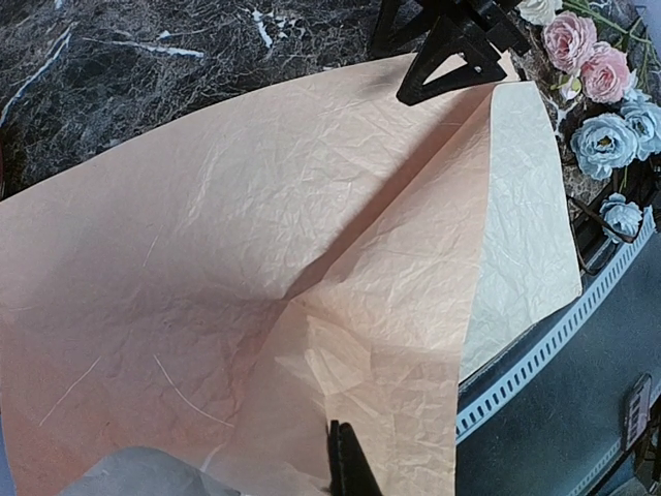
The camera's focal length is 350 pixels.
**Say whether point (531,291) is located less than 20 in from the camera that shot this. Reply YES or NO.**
YES

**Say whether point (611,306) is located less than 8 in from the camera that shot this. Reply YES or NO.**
NO

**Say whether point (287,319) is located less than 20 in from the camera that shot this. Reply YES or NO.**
YES

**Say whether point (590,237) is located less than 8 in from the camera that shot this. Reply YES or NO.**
NO

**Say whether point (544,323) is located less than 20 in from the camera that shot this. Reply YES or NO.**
YES

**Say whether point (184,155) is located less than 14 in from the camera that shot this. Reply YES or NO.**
YES

